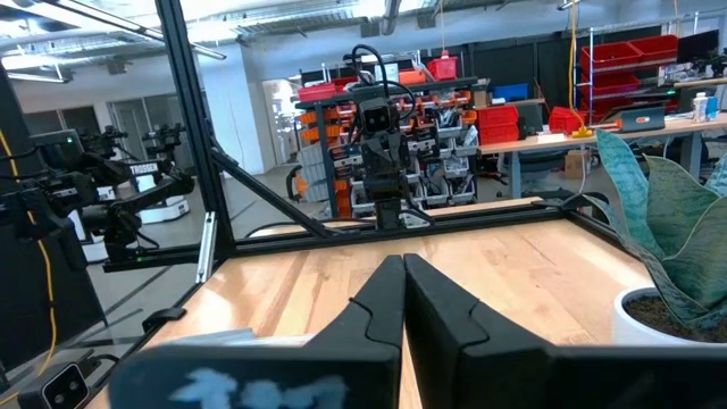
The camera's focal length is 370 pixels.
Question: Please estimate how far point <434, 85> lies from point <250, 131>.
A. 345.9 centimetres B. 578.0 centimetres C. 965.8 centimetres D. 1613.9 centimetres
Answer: A

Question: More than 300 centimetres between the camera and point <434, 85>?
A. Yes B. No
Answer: B

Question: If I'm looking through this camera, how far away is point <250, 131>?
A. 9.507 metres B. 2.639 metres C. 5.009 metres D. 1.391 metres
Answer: C

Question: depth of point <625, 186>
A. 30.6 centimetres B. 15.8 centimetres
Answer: A

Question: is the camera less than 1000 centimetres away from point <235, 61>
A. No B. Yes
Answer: B

